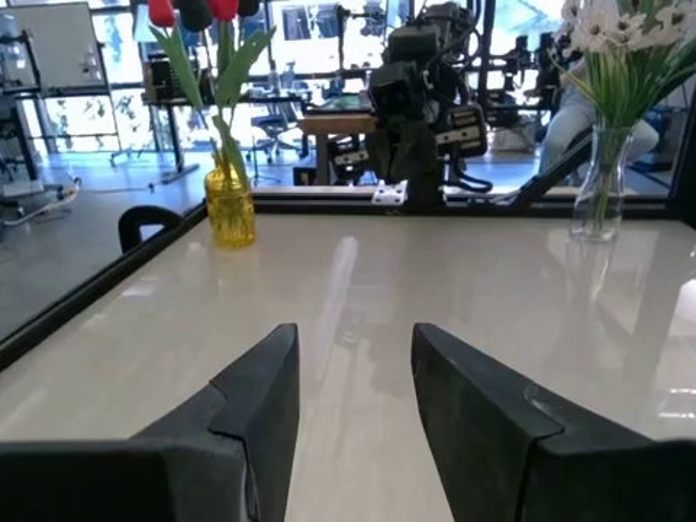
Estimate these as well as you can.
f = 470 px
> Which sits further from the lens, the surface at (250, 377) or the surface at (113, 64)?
the surface at (113, 64)
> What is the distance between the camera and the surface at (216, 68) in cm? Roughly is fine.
54cm
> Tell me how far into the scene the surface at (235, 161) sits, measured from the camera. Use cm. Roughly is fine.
60cm
